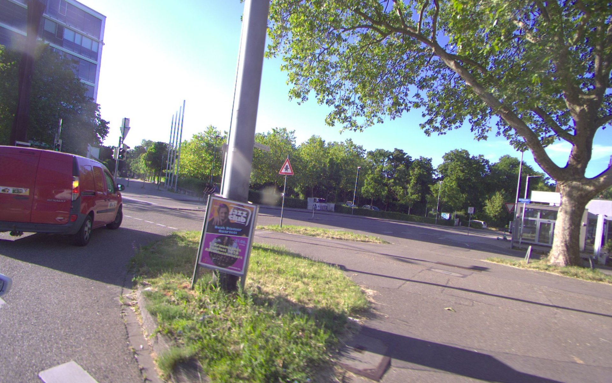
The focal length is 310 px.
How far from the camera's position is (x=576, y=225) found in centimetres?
1112

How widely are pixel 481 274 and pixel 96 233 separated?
1020cm

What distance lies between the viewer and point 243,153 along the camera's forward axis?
3939 mm

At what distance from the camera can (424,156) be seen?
73205mm

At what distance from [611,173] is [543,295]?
23.2 ft

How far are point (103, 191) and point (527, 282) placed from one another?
10597mm

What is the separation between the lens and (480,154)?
223ft

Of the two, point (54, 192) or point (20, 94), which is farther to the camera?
point (20, 94)

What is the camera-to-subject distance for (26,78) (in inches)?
1340

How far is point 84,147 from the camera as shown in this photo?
4314 centimetres

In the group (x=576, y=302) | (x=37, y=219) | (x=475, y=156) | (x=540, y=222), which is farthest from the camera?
(x=475, y=156)

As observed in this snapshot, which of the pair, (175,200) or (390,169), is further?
(390,169)

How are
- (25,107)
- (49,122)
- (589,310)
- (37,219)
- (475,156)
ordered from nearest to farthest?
(37,219), (589,310), (25,107), (49,122), (475,156)

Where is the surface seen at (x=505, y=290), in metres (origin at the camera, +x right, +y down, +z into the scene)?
(4.24, 1.87, 6.73)

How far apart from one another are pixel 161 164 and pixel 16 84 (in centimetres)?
2002

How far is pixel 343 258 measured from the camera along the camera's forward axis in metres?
8.73

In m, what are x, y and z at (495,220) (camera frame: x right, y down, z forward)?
(37.50, 3.94, 62.79)

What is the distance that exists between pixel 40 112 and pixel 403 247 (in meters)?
43.0

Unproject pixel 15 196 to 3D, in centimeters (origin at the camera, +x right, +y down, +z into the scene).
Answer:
(-500, -6, 539)

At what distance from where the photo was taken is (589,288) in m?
8.39

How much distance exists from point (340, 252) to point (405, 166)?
67334mm

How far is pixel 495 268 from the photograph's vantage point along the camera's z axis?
1001 cm

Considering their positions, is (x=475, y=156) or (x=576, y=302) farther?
(x=475, y=156)
